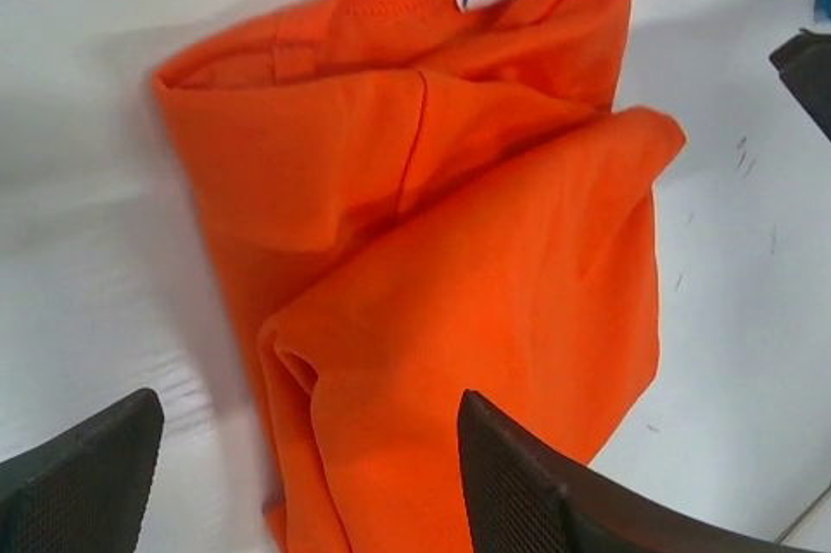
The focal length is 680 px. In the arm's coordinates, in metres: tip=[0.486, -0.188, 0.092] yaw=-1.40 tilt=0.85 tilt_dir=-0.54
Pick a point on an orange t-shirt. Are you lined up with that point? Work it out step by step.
Orange t-shirt: pixel (472, 232)
Spot straight below the gripper: (165, 325)
Gap right in the picture ≈ 0.082 m
Gap up in the picture ≈ 0.027 m
Picture right, in the arm's axes = (cos(yaw), sin(yaw)) = (cos(-1.40), sin(-1.40)) = (0.170, -0.985)
Picture up, in the arm's axes = (-sin(yaw), cos(yaw)) = (0.985, 0.170)
Move = gap right × picture right + gap up × picture up = 0.082 × (0.170, -0.985) + 0.027 × (0.985, 0.170) = (0.041, -0.076) m
Target = tip + move = (0.486, -0.188) + (0.041, -0.076) = (0.527, -0.264) m
Length of the move = √(0.041² + (-0.076)²) = 0.086 m
Lined up (within 0.02 m)? 0.086 ≥ 0.02, so no
